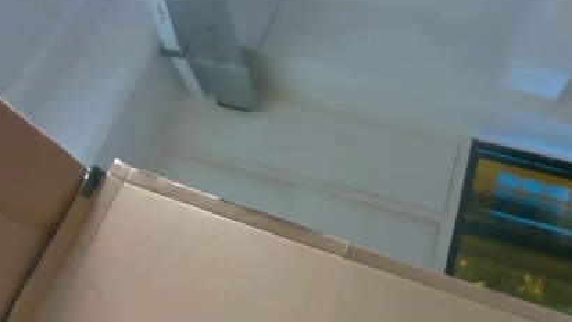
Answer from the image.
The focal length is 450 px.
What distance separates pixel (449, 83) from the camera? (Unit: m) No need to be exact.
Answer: 2.6
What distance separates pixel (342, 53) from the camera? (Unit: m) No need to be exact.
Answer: 2.8
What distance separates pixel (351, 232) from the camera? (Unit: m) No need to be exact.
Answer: 2.7
